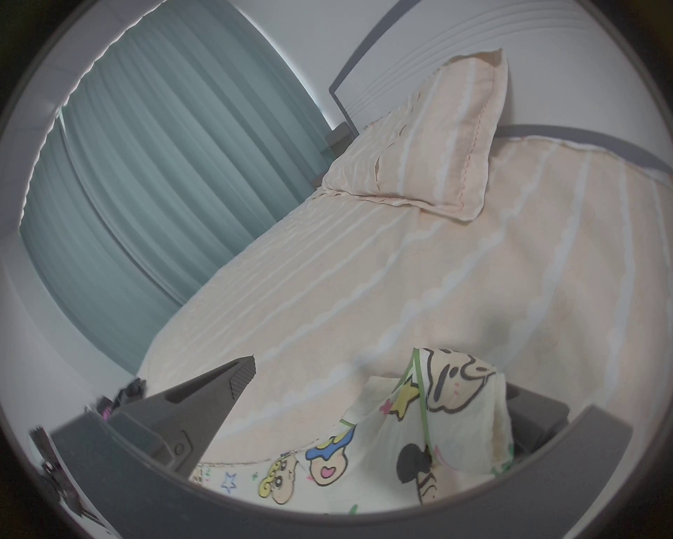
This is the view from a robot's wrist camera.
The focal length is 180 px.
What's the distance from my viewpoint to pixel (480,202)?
7.4 inches, roughly.
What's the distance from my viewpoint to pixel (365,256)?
9.9 inches, roughly.
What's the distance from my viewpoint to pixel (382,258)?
8.9 inches, roughly.
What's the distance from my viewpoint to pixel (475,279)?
5.3 inches, roughly.
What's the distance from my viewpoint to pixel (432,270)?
6.6 inches, roughly.
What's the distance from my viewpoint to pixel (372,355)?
5.6 inches, roughly.
